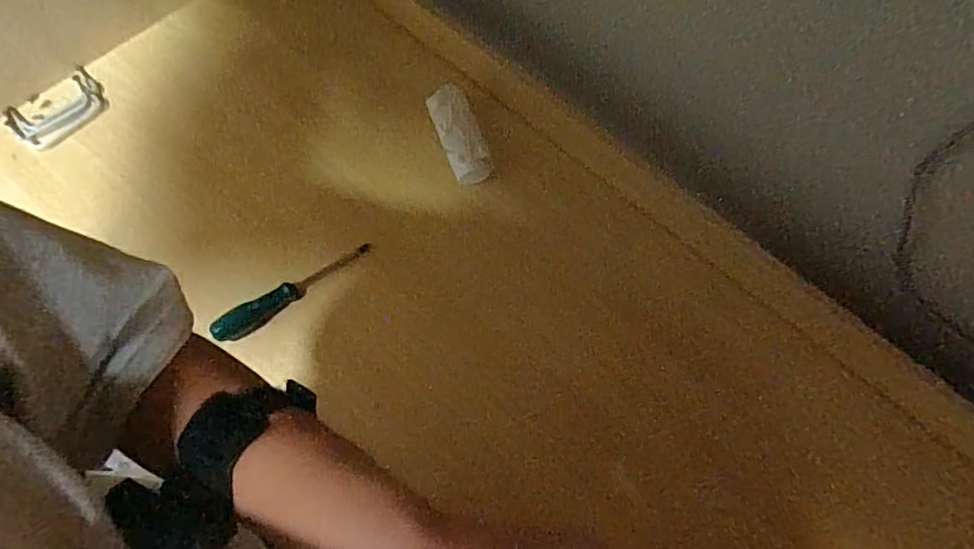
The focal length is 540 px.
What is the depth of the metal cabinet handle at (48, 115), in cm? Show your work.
Edge pixels: (15, 135), (102, 85)
Physical span across the line of sight ≈ 13.6 cm
Span in the image = √((102 − 15)² + (135 − 85)²) = 100 px
Depth = focal length × physical span ÷ span in the image = 540 × 13.6 ÷ 100 = 73.4 cm
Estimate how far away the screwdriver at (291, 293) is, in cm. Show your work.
Edge pixels: (208, 330), (371, 249)
Physical span across the line of sight ≈ 21.5 cm
Span in the image = √((371 − 208)² + (330 − 249)²) = 182 px
Depth = focal length × physical span ÷ span in the image = 540 × 21.5 ÷ 182 = 63.8 cm
